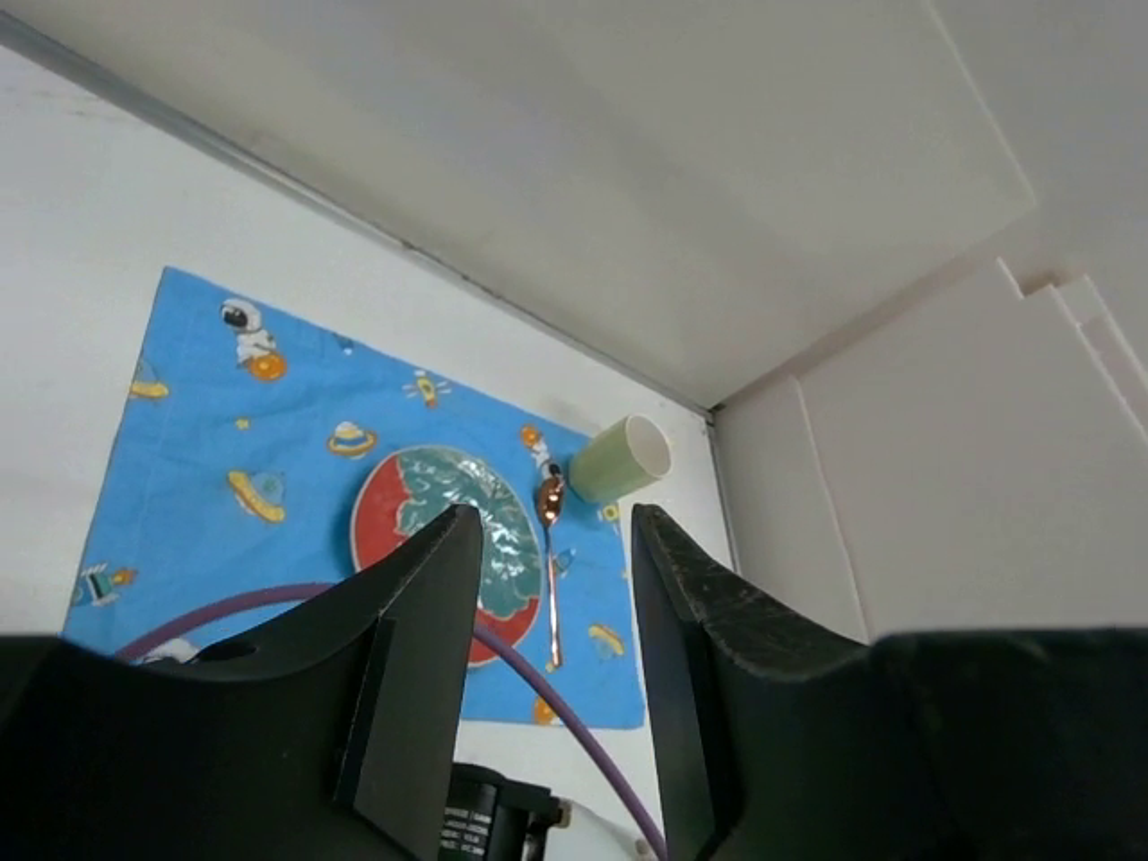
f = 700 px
The copper spoon at x=547, y=501 has a depth from the camera of 803 mm.
The blue placemat at x=260, y=417 has a depth from the camera of 601 mm.
The pale green cup at x=623, y=458 has a depth from the camera of 788 mm.
Side to side, the width of the pale green cup at x=623, y=458 is about 76 mm.
The estimated length of the pale green cup at x=623, y=458 is 127 mm.
